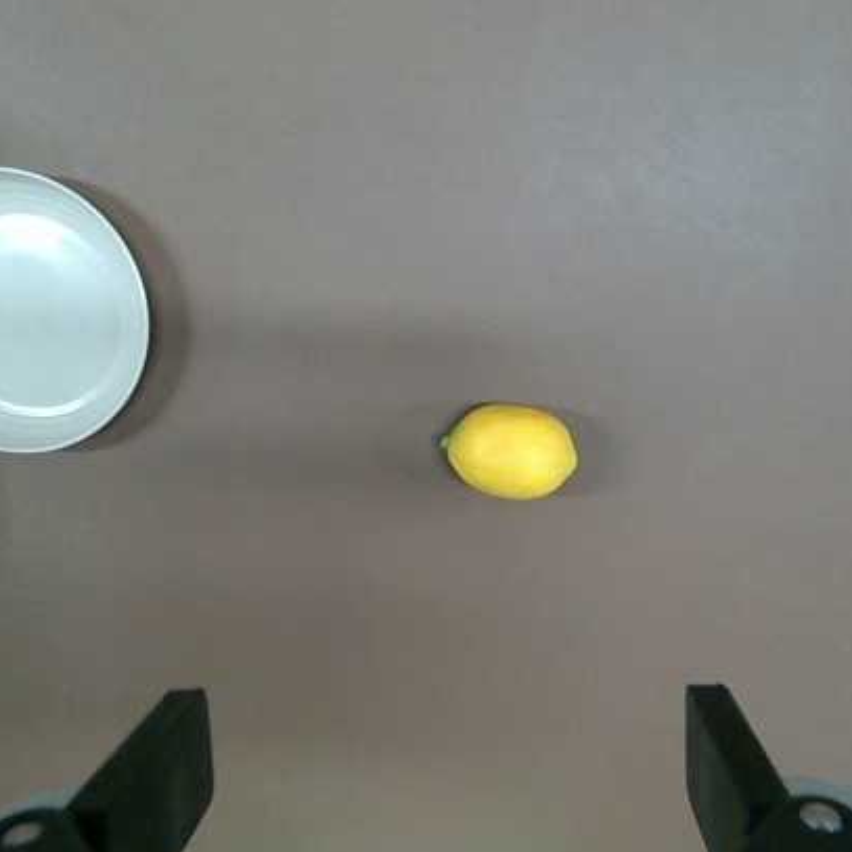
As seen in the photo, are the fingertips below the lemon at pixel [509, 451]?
yes
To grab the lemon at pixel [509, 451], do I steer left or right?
right
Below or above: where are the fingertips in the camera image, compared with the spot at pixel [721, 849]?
above
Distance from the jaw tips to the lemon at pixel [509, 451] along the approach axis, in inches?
14.4 in
